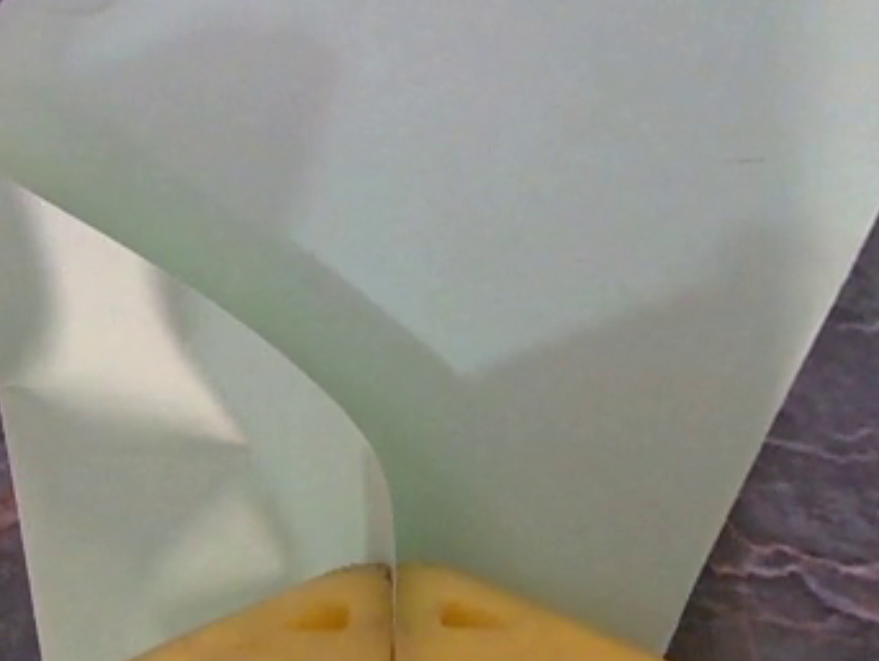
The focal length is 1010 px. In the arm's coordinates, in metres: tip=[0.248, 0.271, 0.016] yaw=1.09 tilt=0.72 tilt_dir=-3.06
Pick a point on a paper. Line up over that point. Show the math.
Paper: at (484, 21)
Where the gripper would land: (414, 612)
Offset right in the image ≈ 0.009 m
Offset up in the image ≈ 0.057 m
Image right, in the arm's axes = (cos(yaw), sin(yaw)) = (cos(1.09), sin(1.09)) = (0.462, 0.887)
Image up, in the arm's axes = (-sin(yaw), cos(yaw)) = (-0.887, 0.462)
Move = offset right × image right + offset up × image up = 0.009 × (0.462, 0.887) + 0.057 × (-0.887, 0.462) = (-0.046, 0.034) m
Target = tip + move = (0.248, 0.271) + (-0.046, 0.034) = (0.202, 0.305) m
Length of the move = √((-0.046)² + 0.034²) = 0.057 m
Lined up to begin with (within 0.02 m)? 0.057 ≥ 0.02, so no
